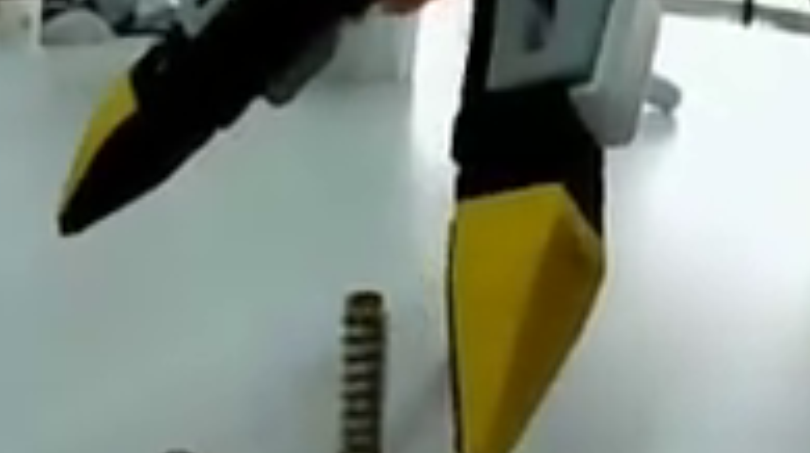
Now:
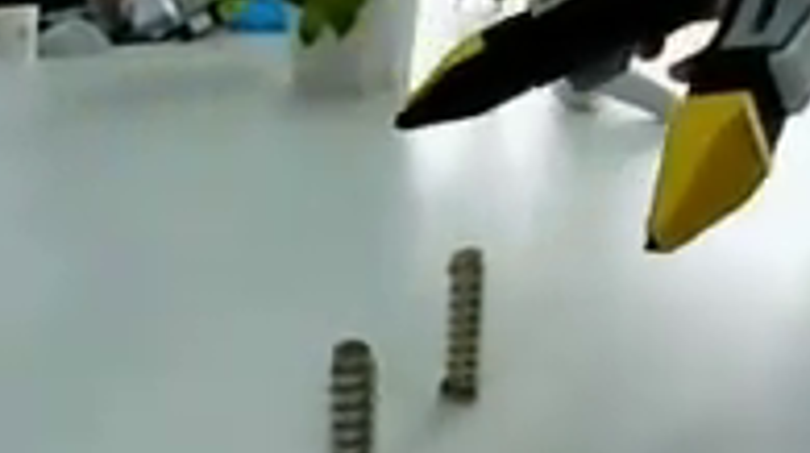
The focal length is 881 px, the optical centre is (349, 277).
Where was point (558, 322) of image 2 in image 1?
hidden
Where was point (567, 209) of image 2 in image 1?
hidden
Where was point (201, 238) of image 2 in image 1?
[205, 217]
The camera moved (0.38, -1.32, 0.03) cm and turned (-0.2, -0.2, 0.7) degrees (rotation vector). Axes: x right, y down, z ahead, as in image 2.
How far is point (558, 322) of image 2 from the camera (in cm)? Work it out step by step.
Same point in image 1: hidden, so can't triangulate
Depth ≈ 39.8 cm
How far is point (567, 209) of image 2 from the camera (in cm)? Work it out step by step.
Same point in image 1: hidden, so can't triangulate
Depth ≈ 55.3 cm
